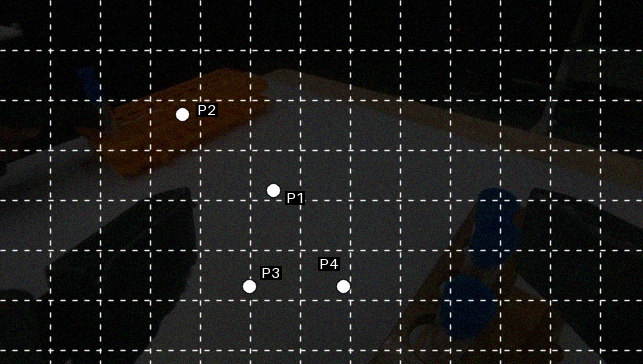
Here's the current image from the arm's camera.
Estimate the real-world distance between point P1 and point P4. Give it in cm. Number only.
14.4
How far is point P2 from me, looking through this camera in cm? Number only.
43.0
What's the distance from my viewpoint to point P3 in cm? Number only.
26.7
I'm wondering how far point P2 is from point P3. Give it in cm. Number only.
26.7
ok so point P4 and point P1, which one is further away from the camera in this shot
point P1
